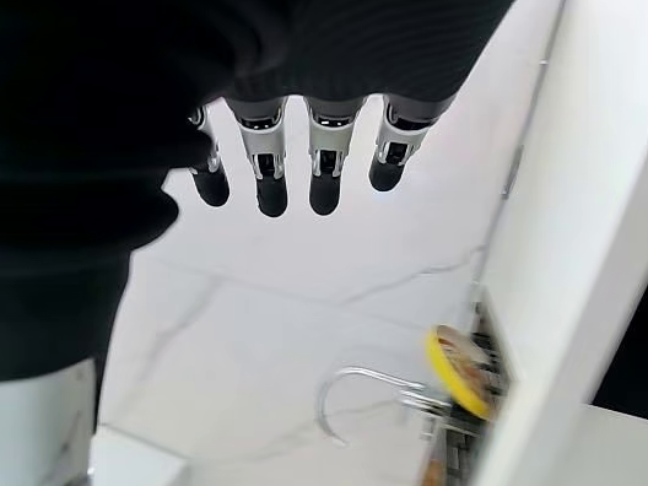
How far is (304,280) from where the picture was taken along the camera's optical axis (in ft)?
3.342

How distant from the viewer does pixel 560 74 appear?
26.97 inches

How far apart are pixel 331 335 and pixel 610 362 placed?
0.712m

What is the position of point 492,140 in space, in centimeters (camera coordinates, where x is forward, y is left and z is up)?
(83.9, -34.9, 21.1)

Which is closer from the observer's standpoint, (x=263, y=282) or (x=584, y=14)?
(x=584, y=14)

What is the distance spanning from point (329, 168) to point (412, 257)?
0.801 metres

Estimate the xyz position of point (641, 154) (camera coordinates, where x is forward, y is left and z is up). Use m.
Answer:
(0.333, -0.256, 0.071)

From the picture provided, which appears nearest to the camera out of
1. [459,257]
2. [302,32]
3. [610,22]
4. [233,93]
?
[302,32]

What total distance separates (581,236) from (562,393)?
157 millimetres

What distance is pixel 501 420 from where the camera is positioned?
0.493 metres

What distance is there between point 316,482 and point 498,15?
1.360m

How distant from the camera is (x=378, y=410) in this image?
41.49 inches

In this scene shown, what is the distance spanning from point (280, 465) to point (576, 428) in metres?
1.047

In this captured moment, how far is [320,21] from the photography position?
2.49 inches

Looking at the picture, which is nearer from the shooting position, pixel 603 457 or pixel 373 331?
pixel 603 457

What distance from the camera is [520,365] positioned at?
481 mm

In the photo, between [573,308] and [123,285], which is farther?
[573,308]

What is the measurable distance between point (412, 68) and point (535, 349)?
459 millimetres

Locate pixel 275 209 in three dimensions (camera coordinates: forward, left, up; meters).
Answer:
(0.201, 0.025, 0.018)

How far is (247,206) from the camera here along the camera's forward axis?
3.316ft

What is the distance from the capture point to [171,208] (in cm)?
6.8

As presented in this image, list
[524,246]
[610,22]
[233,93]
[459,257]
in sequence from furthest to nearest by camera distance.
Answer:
[459,257] → [524,246] → [610,22] → [233,93]

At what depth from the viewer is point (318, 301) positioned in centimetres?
102.3
